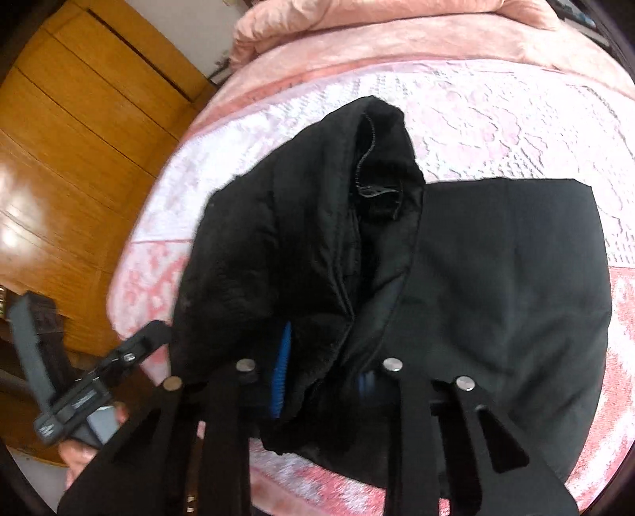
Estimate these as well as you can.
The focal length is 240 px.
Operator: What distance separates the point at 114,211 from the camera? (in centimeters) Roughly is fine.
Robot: 117 cm.
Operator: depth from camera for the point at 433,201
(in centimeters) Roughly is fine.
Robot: 13 cm.
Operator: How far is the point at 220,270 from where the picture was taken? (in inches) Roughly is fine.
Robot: About 5 in.
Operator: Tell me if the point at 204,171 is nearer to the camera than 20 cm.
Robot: No.
